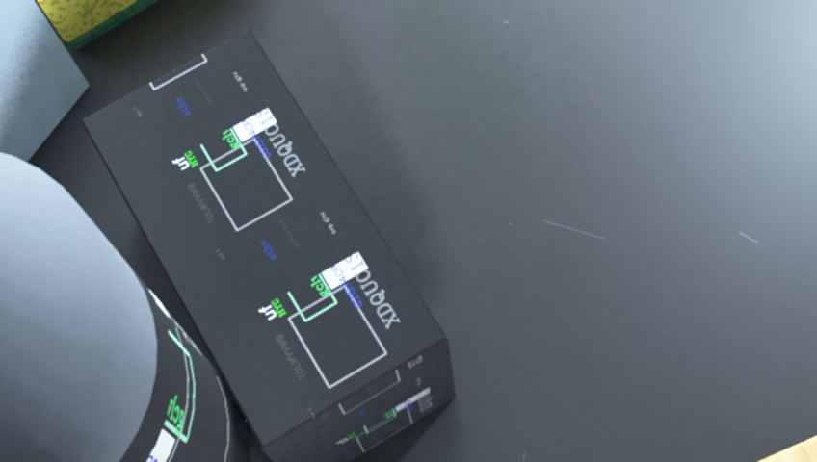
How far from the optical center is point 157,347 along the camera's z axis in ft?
0.898

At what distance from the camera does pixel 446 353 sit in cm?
36.5

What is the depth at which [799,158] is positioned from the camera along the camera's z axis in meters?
0.441

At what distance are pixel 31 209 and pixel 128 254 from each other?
0.713ft

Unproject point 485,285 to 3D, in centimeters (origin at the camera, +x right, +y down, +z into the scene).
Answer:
(2.7, 1.9, 43.2)

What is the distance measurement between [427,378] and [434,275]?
0.065 meters

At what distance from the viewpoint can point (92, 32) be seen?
1.557 ft

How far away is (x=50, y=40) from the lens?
1.427ft

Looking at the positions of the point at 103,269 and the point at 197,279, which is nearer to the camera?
the point at 103,269

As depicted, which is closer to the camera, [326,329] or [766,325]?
[326,329]

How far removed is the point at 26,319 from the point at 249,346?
0.138m

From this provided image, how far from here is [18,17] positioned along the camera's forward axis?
0.413 m

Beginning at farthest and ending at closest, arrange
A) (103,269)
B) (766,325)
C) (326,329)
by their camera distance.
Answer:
1. (766,325)
2. (326,329)
3. (103,269)

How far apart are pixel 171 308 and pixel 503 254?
119 mm

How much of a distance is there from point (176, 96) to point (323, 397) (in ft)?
0.358

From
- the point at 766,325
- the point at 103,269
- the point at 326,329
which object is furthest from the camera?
the point at 766,325

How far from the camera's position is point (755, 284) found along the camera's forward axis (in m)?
0.425

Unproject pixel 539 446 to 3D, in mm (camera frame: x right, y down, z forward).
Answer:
(44, 72, 410)

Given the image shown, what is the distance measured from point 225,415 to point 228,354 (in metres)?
0.019

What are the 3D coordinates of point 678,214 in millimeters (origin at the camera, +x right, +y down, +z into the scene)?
(96, -6, 436)

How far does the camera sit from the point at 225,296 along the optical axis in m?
0.361

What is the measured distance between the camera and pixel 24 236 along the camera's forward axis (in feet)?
0.734

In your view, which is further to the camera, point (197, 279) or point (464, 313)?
point (464, 313)
